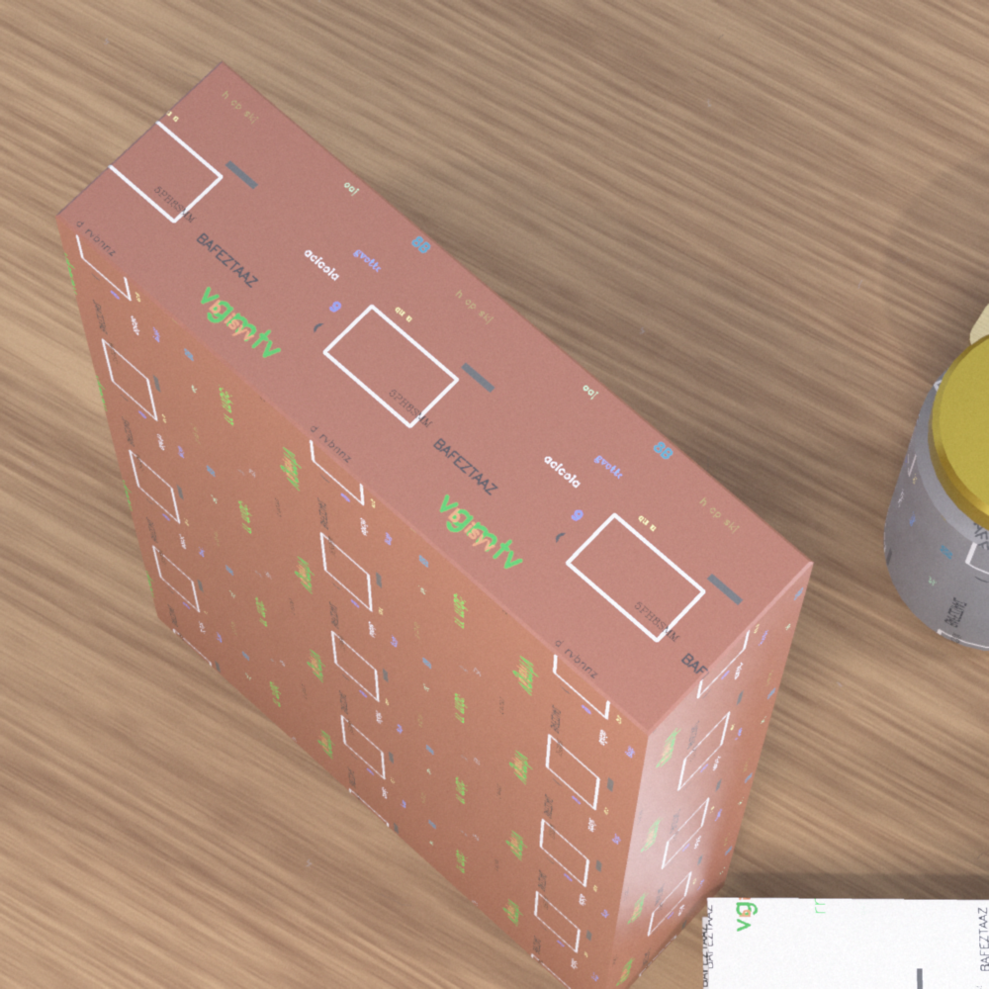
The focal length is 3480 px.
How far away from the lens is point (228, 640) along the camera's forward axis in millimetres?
1099

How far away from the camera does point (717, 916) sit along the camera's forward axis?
109.6cm

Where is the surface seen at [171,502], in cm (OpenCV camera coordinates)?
(-9.4, 0.2, 101.2)

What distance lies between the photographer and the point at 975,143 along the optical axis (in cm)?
122.3

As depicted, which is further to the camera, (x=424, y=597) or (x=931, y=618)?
(x=931, y=618)

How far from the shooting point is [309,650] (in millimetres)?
1023

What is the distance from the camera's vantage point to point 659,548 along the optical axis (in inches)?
32.91

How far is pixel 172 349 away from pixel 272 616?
0.539 feet

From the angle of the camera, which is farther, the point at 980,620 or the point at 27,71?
the point at 27,71

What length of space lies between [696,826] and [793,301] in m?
0.273

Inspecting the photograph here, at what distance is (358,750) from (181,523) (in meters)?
0.102

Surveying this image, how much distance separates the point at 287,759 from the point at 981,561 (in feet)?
0.778

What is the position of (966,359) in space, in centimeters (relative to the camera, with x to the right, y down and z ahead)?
(14.5, -4.2, 107.0)

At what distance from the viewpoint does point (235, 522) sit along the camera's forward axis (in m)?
0.970

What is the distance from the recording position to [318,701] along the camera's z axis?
106.7 centimetres

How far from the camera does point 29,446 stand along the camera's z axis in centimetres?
118.0

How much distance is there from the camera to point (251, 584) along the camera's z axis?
3.325 ft

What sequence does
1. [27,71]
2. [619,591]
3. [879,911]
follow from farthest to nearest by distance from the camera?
[27,71], [879,911], [619,591]

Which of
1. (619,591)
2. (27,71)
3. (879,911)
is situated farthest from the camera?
(27,71)

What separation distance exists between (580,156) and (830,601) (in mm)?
184

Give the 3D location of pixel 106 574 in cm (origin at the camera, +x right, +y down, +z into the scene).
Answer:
(-13.0, 2.7, 116.3)

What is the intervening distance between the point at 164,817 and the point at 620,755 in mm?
317

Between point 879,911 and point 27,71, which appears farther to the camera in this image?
point 27,71
